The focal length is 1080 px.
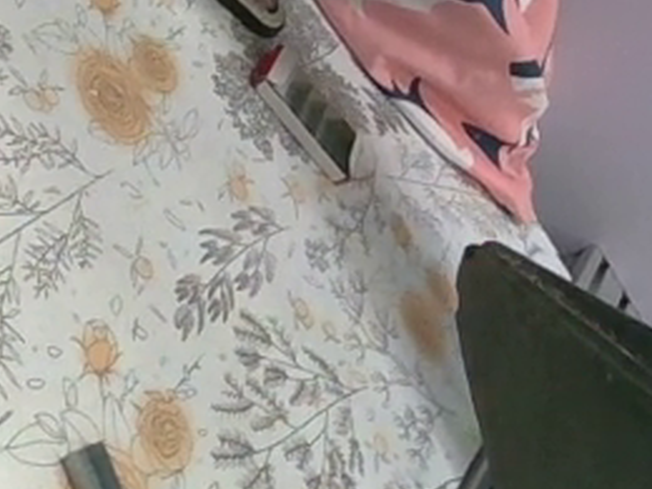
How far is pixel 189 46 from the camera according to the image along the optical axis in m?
0.506

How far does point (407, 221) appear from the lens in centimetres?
61.9

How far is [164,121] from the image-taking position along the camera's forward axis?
46.6cm

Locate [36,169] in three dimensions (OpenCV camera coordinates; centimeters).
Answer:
(-10.7, -2.8, 38.6)

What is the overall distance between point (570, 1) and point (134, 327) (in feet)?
1.695

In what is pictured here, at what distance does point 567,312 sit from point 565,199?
75.7 cm

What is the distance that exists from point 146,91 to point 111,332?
0.408 ft

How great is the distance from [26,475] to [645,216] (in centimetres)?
61.2

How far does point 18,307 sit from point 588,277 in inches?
21.19

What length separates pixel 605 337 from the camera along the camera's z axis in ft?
0.361

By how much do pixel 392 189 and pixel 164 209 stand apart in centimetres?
20.7

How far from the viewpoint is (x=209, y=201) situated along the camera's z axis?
18.49 inches

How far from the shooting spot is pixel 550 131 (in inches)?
33.17

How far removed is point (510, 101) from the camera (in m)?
0.686

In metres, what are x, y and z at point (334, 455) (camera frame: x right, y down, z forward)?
(0.001, 0.087, 0.468)

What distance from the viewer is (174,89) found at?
0.483 m

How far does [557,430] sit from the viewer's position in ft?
0.387

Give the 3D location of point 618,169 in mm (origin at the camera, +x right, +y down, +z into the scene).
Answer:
(211, -58, 835)
